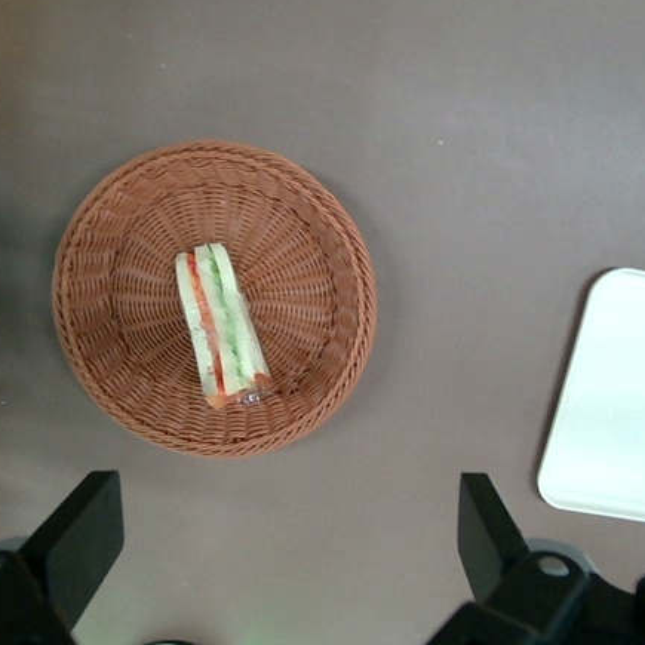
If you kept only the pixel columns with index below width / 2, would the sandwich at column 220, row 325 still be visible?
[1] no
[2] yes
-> [2] yes
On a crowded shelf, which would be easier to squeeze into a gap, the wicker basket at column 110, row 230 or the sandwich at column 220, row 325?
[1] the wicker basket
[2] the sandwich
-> [2] the sandwich
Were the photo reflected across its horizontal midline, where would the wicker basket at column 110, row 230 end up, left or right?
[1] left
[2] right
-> [1] left
